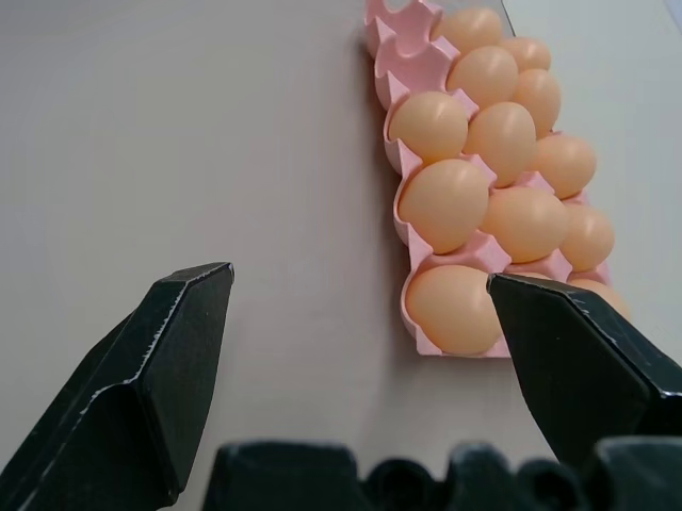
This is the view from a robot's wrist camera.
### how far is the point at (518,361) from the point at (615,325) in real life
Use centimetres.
2.7 cm

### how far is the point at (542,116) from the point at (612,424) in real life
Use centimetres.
23.5 cm

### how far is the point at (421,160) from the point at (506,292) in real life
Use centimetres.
12.8 cm

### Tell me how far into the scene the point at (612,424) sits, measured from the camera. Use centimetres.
6.3 cm

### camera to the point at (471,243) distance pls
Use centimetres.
20.4 cm

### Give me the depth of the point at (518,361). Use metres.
0.090 m

